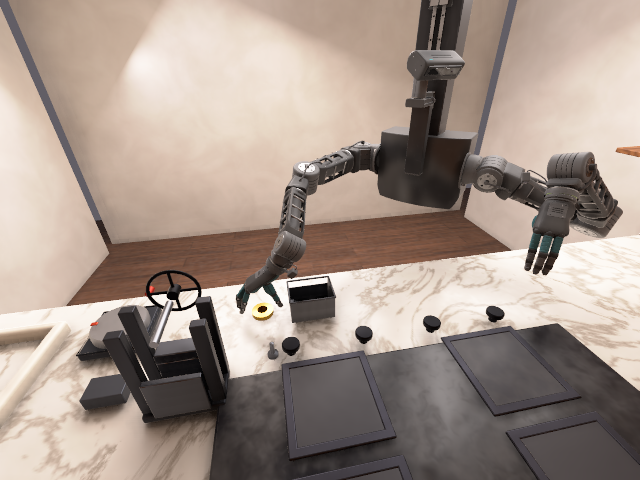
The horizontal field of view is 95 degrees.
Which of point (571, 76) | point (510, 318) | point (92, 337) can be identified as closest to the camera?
point (92, 337)

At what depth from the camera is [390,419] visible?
2.072 ft

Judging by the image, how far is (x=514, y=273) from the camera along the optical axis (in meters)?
1.101

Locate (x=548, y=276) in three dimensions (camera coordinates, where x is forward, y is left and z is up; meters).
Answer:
(1.082, -0.840, -0.134)

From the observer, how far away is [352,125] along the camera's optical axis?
302.4 cm

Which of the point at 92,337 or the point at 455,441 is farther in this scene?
the point at 92,337

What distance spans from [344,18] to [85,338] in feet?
9.656

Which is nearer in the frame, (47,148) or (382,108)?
(47,148)

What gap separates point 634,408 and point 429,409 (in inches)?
17.51

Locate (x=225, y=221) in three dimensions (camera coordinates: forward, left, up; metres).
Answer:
(3.281, 1.053, 0.206)

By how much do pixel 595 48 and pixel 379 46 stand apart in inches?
62.41

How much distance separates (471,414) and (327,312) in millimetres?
436

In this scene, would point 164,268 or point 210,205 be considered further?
point 210,205

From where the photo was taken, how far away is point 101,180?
2848 mm

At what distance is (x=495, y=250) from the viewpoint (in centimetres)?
291.6

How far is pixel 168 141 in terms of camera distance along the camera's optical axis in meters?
2.789

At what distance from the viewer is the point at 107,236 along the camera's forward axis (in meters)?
3.327

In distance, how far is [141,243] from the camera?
10.411ft

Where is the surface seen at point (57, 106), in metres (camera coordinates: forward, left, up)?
(2.506, 2.235, 1.137)

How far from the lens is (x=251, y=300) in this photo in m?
0.998

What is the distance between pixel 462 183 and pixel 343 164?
44.4 cm

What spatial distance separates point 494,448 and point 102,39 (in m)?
3.390

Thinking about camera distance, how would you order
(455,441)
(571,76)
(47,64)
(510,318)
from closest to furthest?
(455,441)
(510,318)
(571,76)
(47,64)
